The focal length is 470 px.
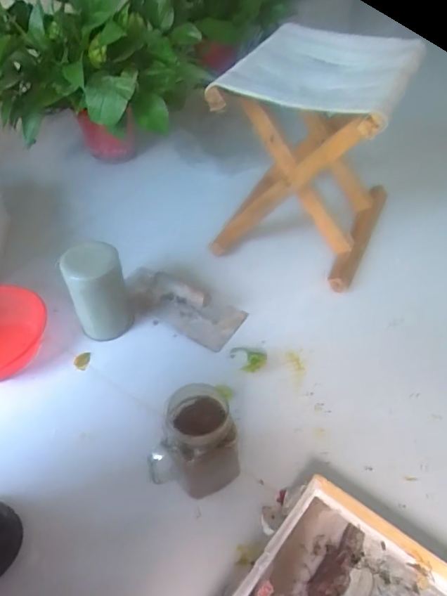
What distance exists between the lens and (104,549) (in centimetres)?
53.0

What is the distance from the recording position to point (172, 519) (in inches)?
21.63

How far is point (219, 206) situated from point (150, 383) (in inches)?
24.01

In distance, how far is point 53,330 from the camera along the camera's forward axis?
0.780 meters

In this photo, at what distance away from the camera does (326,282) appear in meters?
0.824

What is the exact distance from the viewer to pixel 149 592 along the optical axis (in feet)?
1.638

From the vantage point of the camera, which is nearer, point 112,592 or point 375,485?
point 112,592

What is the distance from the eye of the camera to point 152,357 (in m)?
0.713

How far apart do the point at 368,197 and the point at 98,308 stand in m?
0.635

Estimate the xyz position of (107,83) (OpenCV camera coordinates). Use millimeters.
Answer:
(-222, -409, 889)

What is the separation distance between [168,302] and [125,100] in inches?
15.93

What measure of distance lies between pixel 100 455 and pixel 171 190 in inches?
28.27

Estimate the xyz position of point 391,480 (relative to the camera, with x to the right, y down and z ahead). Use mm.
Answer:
(208, 225, 576)

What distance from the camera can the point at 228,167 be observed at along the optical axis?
117.8 cm

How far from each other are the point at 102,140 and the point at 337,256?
629mm

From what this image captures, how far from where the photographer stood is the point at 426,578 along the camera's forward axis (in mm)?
493

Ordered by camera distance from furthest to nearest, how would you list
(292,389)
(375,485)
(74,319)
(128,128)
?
1. (128,128)
2. (74,319)
3. (292,389)
4. (375,485)

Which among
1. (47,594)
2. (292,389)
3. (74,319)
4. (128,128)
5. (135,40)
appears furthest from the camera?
(128,128)

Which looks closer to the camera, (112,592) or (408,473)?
(112,592)

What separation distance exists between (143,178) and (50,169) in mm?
222

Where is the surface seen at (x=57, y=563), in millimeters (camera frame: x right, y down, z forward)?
(-185, 296, 521)

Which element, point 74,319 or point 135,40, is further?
point 135,40

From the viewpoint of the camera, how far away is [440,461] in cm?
59.1
